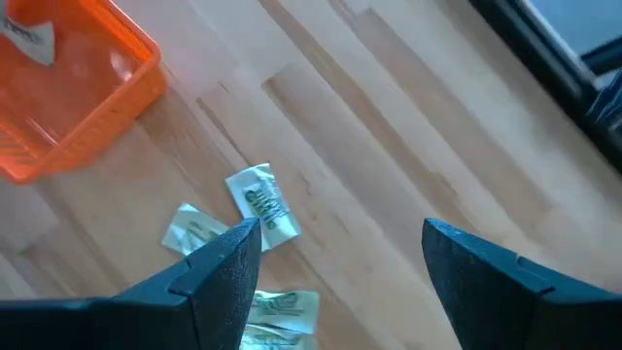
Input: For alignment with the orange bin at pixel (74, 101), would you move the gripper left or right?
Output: left
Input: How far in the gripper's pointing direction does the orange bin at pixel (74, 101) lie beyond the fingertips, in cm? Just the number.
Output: 14.3
